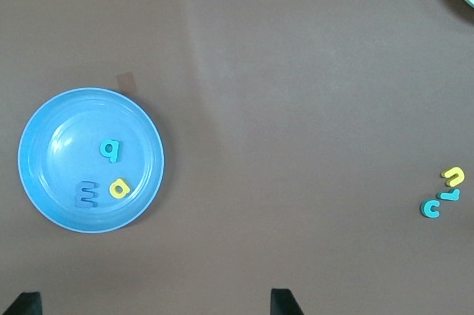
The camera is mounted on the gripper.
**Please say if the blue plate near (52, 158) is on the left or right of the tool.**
Hmm, left.

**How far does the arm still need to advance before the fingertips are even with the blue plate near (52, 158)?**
38cm.

